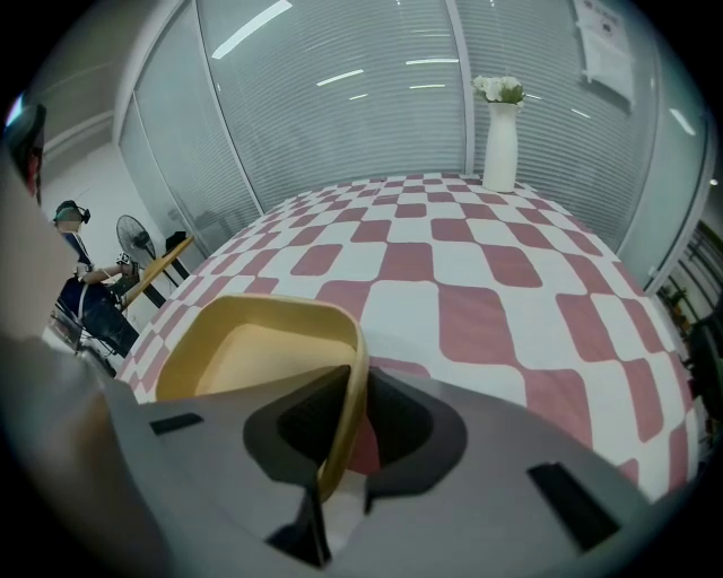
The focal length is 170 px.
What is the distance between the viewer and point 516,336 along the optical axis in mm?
113

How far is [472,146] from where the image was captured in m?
0.453

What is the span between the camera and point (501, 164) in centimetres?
31.8

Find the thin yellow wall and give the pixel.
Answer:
(350, 388)

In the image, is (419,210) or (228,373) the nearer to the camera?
(228,373)

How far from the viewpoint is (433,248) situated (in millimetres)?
224

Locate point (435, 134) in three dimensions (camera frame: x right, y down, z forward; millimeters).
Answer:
(265, -552, 480)

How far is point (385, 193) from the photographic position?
0.459 meters

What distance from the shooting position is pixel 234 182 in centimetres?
79.1

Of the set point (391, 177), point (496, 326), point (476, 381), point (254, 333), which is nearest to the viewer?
point (476, 381)

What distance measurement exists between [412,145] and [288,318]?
73.0 cm

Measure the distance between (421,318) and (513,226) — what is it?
0.852 feet

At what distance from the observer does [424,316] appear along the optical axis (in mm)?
150

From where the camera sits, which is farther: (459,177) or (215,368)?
(459,177)

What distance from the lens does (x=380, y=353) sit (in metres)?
0.133

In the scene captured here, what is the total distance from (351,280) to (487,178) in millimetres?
489

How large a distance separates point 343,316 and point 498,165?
0.543m

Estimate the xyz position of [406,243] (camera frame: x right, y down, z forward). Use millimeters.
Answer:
(63, -61, 246)
